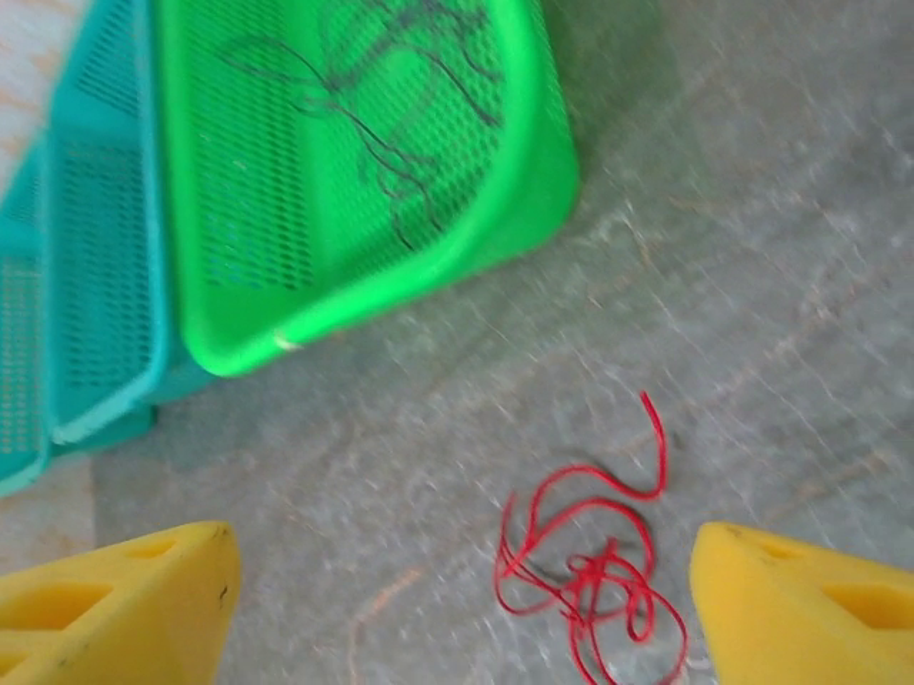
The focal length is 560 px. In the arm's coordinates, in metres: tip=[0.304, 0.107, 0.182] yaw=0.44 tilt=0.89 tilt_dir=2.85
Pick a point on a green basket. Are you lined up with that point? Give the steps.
Green basket: at (369, 150)
Going straight down, the gripper lands at: (751, 457)
Gap right in the image ~ -0.218 m
Gap up in the image ~ 0.181 m
Image right, in the arm's axes = (cos(yaw), sin(yaw)) = (cos(0.44), sin(0.44)) = (0.905, 0.426)
Image up, in the arm's axes = (-sin(yaw), cos(yaw)) = (-0.426, 0.905)
Move = gap right * image right + gap up * image up = -0.218 * (0.905, 0.426) + 0.181 * (-0.426, 0.905) = (-0.274, 0.071) m
New position = tip + move = (0.304, 0.107) + (-0.274, 0.071) = (0.030, 0.178) m
Distance to move = sqrt((-0.274)**2 + 0.071**2) = 0.283 m
Lined up (within 0.02 m)? 0.283 >= 0.02, so no
